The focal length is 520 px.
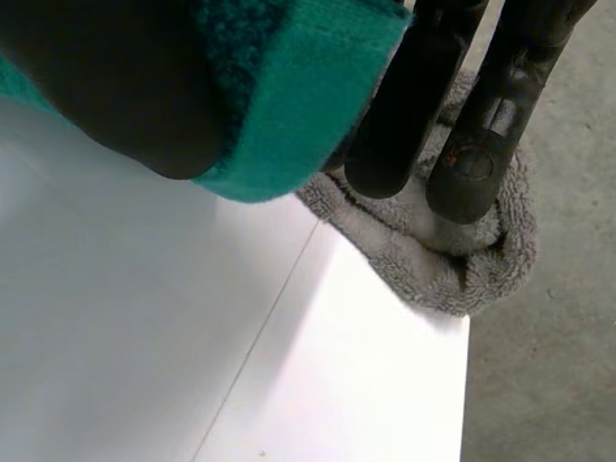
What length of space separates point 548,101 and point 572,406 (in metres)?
0.571

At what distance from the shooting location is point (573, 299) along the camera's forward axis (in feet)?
2.596

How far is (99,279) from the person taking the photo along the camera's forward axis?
0.603 ft

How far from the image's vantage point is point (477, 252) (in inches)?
11.53

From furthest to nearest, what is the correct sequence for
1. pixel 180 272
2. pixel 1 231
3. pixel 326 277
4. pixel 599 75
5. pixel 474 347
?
pixel 474 347 → pixel 599 75 → pixel 326 277 → pixel 180 272 → pixel 1 231

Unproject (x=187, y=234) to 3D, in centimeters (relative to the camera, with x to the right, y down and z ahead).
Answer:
(-5.2, 0.1, 22.0)

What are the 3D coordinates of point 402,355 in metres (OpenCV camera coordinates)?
(0.050, 0.066, 0.276)

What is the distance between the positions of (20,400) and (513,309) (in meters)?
0.807

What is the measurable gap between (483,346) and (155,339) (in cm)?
81.5

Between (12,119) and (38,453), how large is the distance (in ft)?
0.395

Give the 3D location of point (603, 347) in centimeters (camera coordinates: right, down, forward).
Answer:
(47.1, 18.6, 82.5)

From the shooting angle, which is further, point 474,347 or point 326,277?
point 474,347

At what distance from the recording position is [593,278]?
2.495 ft

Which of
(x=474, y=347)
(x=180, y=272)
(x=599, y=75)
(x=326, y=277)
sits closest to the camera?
(x=180, y=272)

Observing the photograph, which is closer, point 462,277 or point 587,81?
point 462,277

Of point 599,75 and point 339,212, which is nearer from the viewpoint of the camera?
point 339,212

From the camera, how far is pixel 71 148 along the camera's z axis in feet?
0.667

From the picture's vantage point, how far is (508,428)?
0.999 meters

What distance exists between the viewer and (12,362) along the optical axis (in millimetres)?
153

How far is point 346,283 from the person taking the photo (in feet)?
0.901

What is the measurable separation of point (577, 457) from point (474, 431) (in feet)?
0.619

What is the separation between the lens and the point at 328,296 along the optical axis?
0.260 metres
